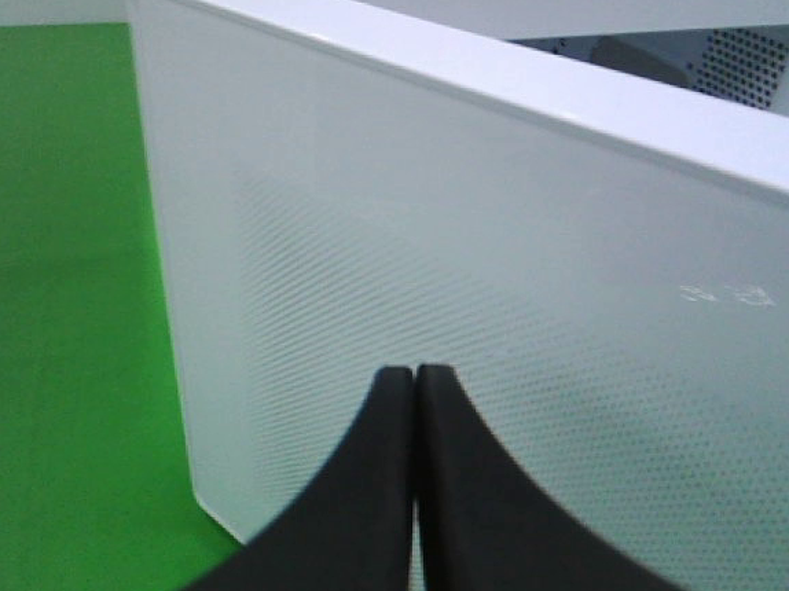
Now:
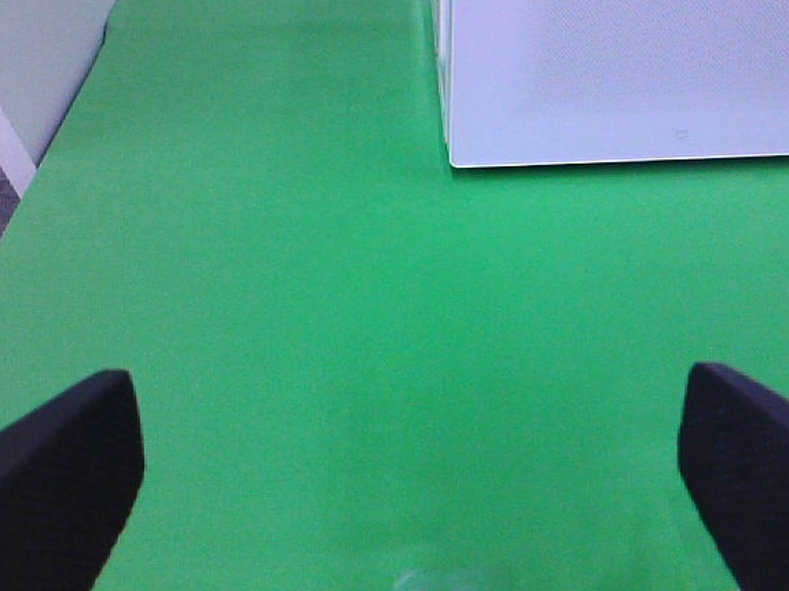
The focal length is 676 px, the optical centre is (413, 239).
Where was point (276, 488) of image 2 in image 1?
out of view
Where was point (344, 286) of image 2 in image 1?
out of view
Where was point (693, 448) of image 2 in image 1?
on the gripper
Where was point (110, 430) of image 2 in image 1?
on the gripper
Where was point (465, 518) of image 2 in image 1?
out of view
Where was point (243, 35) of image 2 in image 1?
out of view
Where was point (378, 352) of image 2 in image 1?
out of view
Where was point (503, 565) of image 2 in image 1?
out of view
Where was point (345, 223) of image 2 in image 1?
out of view
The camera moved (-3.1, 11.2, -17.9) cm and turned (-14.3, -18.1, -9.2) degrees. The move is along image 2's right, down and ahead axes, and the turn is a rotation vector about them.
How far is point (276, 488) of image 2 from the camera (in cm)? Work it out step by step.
Match in image 1: out of view, so can't triangulate
Depth: about 36.8 cm
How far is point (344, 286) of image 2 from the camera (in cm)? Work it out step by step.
Match in image 1: out of view, so can't triangulate
Depth: about 46.1 cm
